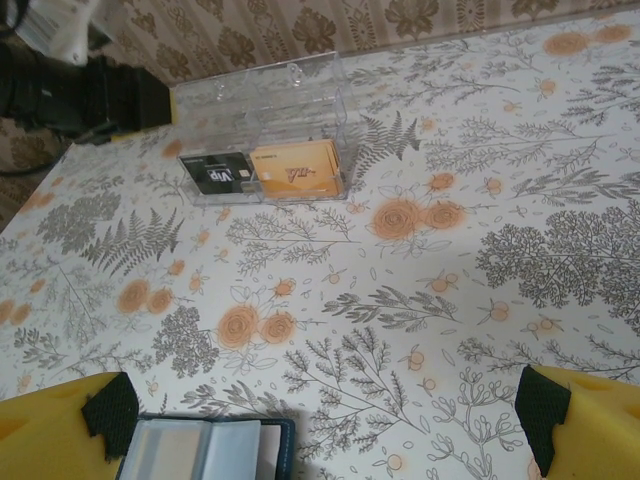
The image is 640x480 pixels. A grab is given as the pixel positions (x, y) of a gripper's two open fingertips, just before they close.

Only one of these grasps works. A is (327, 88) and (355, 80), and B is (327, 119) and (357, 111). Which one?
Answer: B

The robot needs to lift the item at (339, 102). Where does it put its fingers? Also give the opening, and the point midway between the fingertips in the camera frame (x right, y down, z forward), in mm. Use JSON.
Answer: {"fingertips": [[327, 114], [353, 104]], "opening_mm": 33, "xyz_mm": [21, -157, 469]}

